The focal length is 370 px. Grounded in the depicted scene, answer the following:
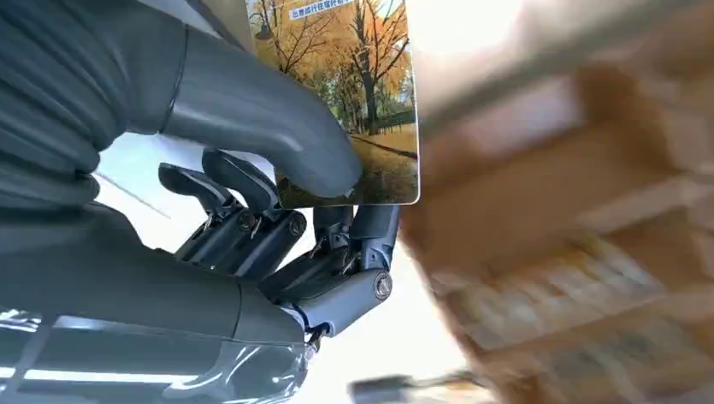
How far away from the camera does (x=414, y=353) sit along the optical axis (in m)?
0.316

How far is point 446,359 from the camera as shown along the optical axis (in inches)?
12.90

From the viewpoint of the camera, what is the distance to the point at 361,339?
0.967ft

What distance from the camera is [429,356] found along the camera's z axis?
32.3cm

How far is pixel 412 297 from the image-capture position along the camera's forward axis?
0.248 metres

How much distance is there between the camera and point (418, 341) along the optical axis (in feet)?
0.983

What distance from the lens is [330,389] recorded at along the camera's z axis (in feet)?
1.234

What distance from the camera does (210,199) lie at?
0.529 ft
